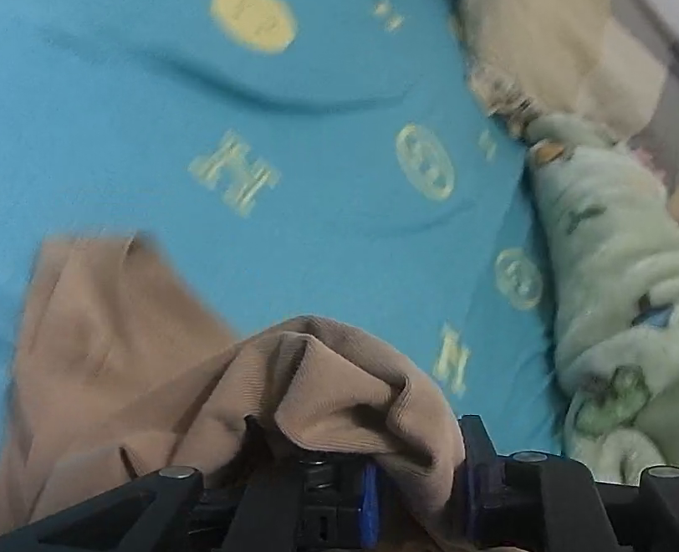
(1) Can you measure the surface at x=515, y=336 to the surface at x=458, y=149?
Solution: roughly 19.4 centimetres
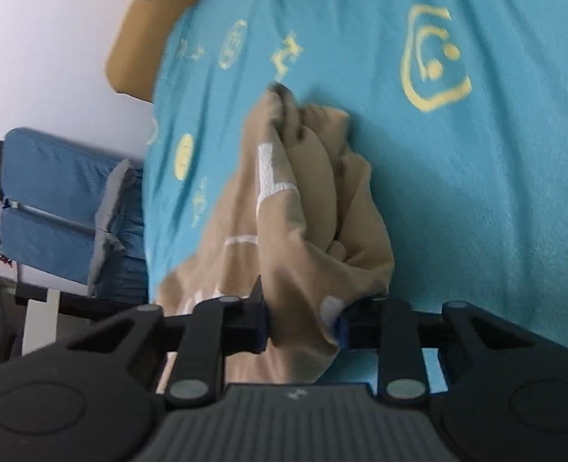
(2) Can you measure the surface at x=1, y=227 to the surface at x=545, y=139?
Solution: roughly 191.8 centimetres
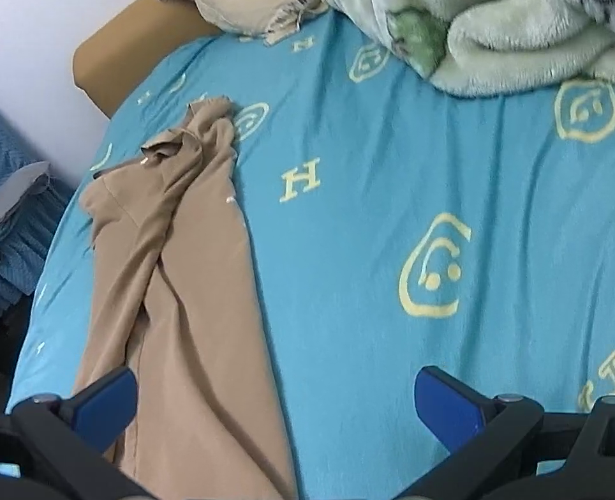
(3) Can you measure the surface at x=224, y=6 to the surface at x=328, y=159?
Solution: roughly 53.0 centimetres
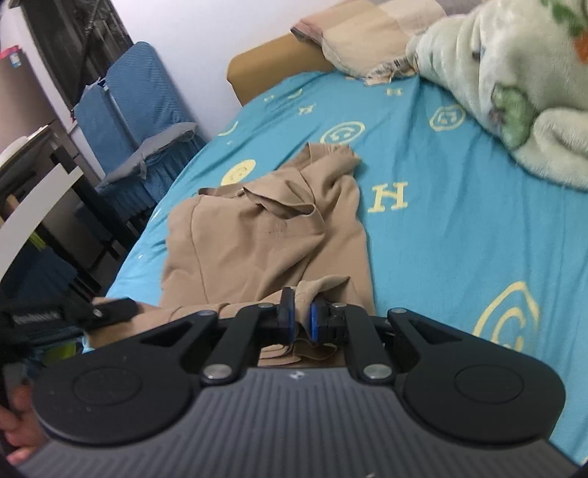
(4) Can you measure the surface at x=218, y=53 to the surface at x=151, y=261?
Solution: roughly 98.1 centimetres
